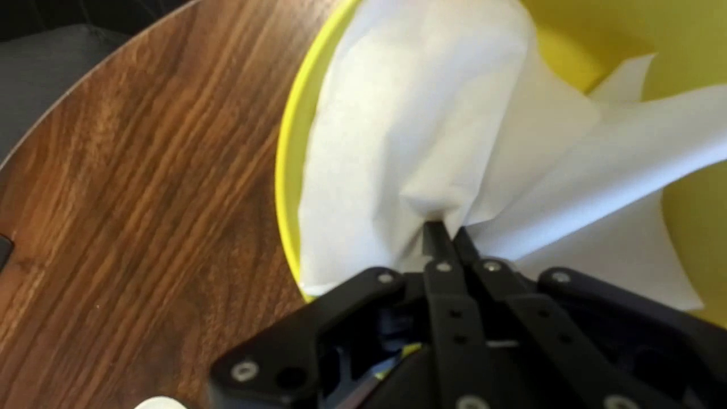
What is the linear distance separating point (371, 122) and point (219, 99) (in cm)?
8.4

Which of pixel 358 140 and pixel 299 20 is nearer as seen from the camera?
pixel 358 140

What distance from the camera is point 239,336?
23.3cm

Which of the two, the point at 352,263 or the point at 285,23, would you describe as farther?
the point at 285,23

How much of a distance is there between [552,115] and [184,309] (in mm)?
206

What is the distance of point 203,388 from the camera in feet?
0.256

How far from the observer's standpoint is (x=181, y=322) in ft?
0.757

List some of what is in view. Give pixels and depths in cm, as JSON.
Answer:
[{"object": "white paper towel", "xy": [420, 108], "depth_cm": 15.1}]

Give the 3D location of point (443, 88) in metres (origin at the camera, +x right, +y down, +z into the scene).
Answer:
(0.028, -0.043, 0.151)

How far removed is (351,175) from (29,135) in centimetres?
16.4

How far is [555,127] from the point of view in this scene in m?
0.163

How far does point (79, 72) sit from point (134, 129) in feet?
2.780

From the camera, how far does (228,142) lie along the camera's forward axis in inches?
7.84

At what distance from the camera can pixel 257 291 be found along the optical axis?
0.224 meters

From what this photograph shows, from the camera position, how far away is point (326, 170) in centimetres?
15.3

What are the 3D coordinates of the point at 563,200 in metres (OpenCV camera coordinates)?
(0.076, -0.002, 0.162)

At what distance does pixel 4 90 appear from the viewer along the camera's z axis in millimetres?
843

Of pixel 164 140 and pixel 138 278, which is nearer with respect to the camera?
pixel 164 140
